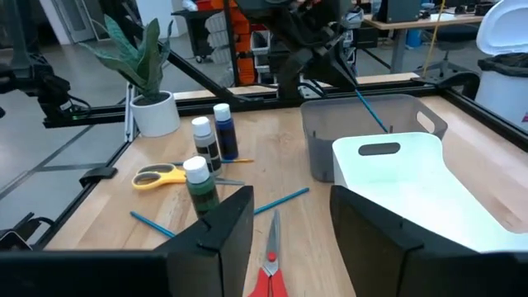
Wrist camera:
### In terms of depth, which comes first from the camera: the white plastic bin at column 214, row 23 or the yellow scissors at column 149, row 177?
yellow scissors

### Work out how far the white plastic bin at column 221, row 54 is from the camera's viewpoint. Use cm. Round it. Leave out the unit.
282

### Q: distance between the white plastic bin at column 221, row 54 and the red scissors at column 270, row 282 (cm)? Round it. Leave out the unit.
282

